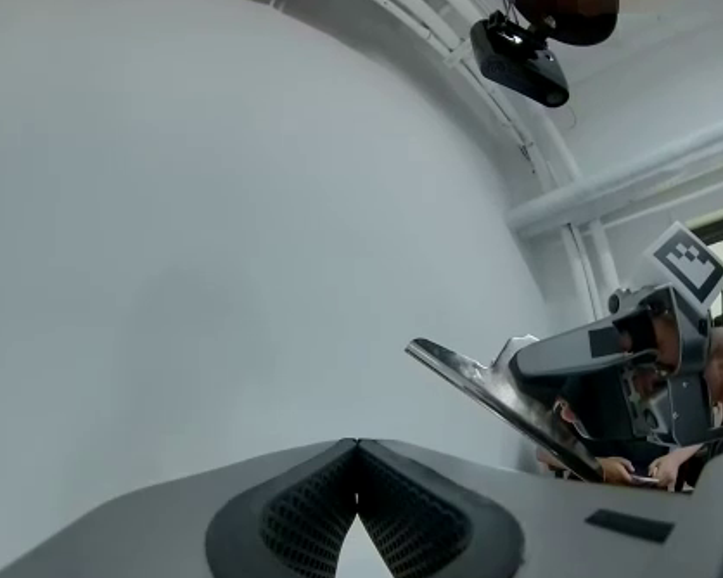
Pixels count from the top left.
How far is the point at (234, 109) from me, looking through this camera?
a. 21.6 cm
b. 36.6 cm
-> b
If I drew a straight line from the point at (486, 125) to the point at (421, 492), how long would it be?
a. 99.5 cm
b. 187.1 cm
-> a
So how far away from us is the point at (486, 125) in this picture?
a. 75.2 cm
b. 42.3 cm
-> a
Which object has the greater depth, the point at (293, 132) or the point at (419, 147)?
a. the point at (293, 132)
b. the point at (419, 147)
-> b
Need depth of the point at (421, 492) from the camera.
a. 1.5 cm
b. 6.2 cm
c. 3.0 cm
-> b
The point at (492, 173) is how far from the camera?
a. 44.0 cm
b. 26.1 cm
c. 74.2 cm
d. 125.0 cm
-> c
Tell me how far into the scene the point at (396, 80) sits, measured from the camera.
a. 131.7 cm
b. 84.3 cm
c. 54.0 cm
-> c
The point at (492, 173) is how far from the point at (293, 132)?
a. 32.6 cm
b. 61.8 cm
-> b
